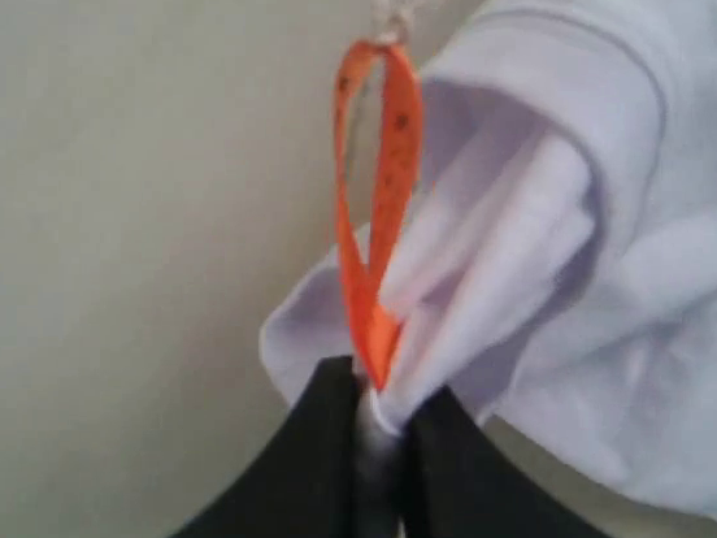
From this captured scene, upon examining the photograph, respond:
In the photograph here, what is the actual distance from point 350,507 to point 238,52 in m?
0.180

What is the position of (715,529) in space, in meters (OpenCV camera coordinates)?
(0.136, 0.099, 0.249)

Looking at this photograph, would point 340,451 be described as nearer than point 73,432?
Yes

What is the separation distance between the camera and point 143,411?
25.0cm

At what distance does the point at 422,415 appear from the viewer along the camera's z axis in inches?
3.67

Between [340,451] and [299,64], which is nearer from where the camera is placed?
[340,451]

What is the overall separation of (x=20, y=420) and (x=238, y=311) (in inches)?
3.78

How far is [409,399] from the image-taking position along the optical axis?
0.097m

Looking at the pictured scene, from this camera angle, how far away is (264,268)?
0.234m

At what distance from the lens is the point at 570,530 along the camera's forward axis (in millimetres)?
66

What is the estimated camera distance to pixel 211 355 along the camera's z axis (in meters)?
0.243

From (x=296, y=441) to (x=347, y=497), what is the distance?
1.6 cm

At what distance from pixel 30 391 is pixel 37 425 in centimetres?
1.4

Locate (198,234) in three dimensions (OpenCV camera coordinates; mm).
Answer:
(-58, -13, 232)

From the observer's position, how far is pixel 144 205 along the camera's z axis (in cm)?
23.1

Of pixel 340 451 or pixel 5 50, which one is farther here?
pixel 5 50

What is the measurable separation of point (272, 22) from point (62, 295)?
125 millimetres

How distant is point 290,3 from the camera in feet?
0.694

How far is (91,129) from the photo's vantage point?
0.225 meters

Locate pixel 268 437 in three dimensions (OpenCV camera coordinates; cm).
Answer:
(-3.4, 6.4, 25.0)
